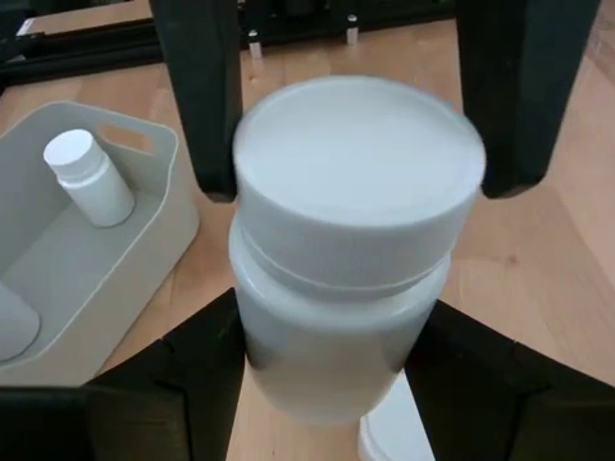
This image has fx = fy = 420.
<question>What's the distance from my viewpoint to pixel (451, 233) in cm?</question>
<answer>6.0</answer>
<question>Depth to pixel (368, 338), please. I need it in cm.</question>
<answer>6.9</answer>
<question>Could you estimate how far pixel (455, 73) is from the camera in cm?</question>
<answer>40.7</answer>
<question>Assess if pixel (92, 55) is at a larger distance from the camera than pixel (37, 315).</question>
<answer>Yes.</answer>
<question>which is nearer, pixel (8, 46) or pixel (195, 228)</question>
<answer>pixel (195, 228)</answer>
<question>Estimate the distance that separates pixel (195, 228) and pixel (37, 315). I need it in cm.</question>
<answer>12.4</answer>
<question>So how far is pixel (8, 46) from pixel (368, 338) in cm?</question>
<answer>60.5</answer>
